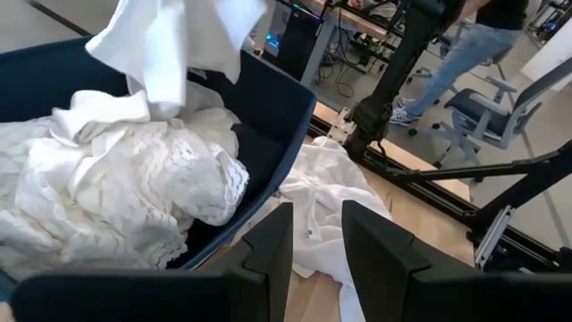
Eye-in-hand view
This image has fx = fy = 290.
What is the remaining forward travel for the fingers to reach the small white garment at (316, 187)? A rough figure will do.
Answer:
around 41 cm
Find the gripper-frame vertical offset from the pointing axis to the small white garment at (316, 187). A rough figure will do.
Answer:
18 cm down
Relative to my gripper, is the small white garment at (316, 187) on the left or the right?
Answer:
right
